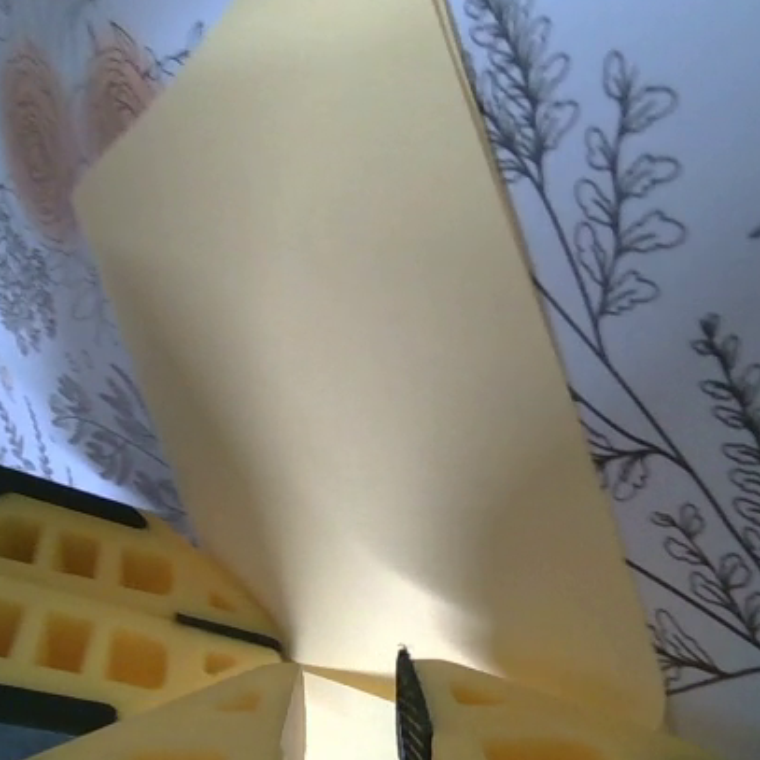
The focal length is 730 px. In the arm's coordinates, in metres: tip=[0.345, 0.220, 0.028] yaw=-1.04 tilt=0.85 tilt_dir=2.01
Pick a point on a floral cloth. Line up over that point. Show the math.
Floral cloth: at (717, 140)
Going straight down, the gripper lands at: (440, 639)
Offset right in the picture ≈ 0.028 m
Offset up in the picture ≈ 0.066 m
Picture right, in the arm's axes = (cos(yaw), sin(yaw)) = (cos(-1.04), sin(-1.04)) = (0.506, -0.862)
Picture up, in the arm's axes = (-sin(yaw), cos(yaw)) = (0.862, 0.506)
Move = offset right × picture right + offset up × picture up = 0.028 × (0.506, -0.862) + 0.066 × (0.862, 0.506) = (0.071, 0.009) m
New position = tip + move = (0.345, 0.220) + (0.071, 0.009) = (0.416, 0.229) m
Distance to move = √(0.071² + 0.009²) = 0.072 m
Lined up before moving (within 0.02 m)? 0.072 ≥ 0.02, so no
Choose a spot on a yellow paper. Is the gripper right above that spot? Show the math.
Yellow paper: at (301, 230)
Going straight down, the gripper lands at: (440, 639)
Offset right in the picture ≈ -0.026 m
Offset up in the picture ≈ 0.055 m
Picture right, in the arm's axes = (cos(yaw), sin(yaw)) = (cos(-1.04), sin(-1.04)) = (0.506, -0.862)
Picture up, in the arm's axes = (-sin(yaw), cos(yaw)) = (0.862, 0.506)
Move = offset right × picture right + offset up × picture up = -0.026 × (0.506, -0.862) + 0.055 × (0.862, 0.506) = (0.034, 0.050) m
New position = tip + move = (0.345, 0.220) + (0.034, 0.050) = (0.379, 0.270) m
Distance to move = √(0.034² + 0.050²) = 0.060 m
Lined up (within 0.02 m)? 0.060 ≥ 0.02, so no
